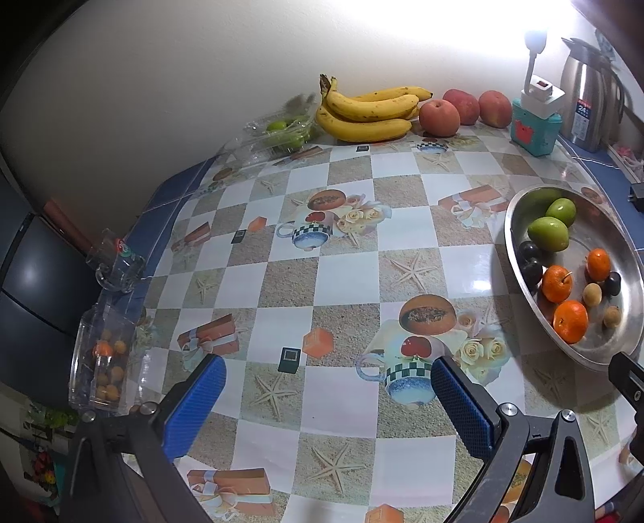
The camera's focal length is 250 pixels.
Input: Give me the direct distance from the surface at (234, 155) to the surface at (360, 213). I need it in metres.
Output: around 0.318 metres
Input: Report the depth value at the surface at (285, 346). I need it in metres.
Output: around 0.237 metres
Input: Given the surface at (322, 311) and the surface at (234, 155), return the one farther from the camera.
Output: the surface at (234, 155)
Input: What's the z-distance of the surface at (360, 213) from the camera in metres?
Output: around 0.297 metres
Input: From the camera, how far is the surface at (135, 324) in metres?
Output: around 0.325 metres
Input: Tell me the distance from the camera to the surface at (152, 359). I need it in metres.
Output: around 0.278 metres
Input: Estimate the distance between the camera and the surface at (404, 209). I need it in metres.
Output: around 0.280 metres
